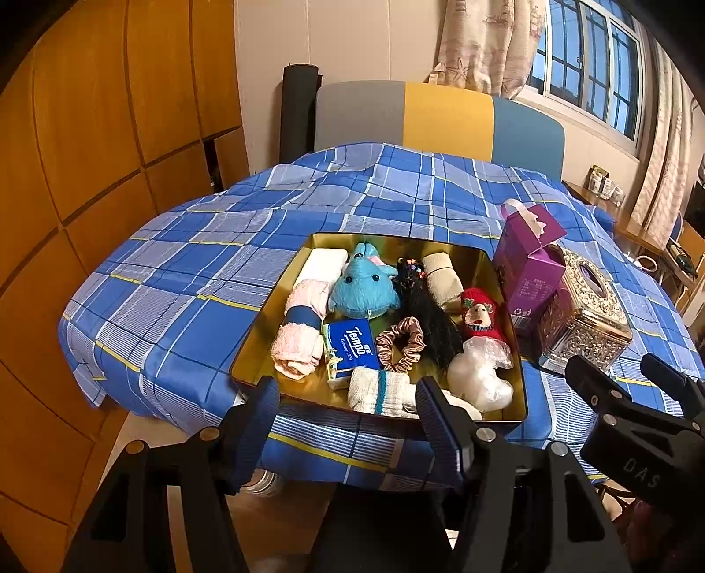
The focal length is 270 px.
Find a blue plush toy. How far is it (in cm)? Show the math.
Pixel: (363, 293)
Edge pixels: (343, 273), (398, 306)
Apparent size = √((398 - 343)² + (306 - 273)²) = 64 px
Physical size ≈ 7.6 cm
Depth = focal length · physical size / apparent size = 270 · 7.6 / 64 = 32.1 cm
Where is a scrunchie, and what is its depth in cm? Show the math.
Pixel: (410, 327)
Edge pixels: (379, 361), (422, 334)
Apparent size = √((422 - 379)² + (361 - 334)²) = 51 px
Physical size ≈ 5.3 cm
Depth = focal length · physical size / apparent size = 270 · 5.3 / 51 = 28.1 cm
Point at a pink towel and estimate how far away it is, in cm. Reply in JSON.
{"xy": [297, 347], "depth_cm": 26.7}
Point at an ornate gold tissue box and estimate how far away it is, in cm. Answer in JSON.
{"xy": [576, 323], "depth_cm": 21.1}
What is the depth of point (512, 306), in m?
0.282
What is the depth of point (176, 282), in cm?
42.3
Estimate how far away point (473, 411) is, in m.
0.209
